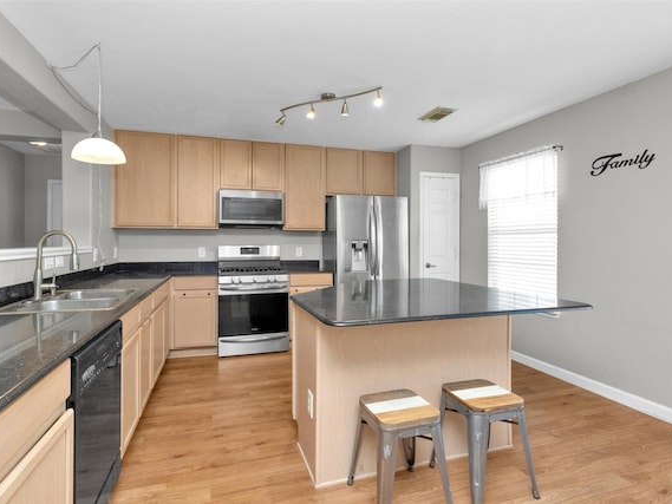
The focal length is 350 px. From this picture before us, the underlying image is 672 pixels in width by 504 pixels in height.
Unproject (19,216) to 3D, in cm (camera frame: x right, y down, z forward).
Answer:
(-402, -45, 439)

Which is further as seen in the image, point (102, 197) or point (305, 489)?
point (102, 197)

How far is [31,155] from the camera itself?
4.47 m

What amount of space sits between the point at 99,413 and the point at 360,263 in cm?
309

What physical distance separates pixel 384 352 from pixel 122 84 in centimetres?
272

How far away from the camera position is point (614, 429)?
2383 mm

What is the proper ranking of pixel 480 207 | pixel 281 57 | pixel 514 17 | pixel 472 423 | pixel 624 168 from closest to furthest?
pixel 472 423, pixel 514 17, pixel 281 57, pixel 624 168, pixel 480 207

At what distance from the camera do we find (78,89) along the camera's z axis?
268 centimetres

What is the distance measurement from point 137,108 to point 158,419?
2.60 metres

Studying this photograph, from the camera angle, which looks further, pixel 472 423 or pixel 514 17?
pixel 514 17

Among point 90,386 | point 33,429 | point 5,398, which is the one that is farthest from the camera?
point 90,386

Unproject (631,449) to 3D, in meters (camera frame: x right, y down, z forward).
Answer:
(1.75, 1.17, 2.15)

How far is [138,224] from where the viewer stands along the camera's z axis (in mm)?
3785

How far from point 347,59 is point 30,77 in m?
1.95

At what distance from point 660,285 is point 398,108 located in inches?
93.9

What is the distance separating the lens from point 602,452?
210 centimetres

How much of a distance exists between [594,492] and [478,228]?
292 centimetres

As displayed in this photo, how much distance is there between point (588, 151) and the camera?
305 centimetres

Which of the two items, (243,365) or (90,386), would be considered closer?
(90,386)

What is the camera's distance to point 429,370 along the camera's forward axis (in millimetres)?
1946

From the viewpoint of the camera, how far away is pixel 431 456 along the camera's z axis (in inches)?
77.2

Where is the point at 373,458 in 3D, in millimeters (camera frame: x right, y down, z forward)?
(194, 1073, 1844)

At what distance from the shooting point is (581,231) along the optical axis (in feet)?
10.2
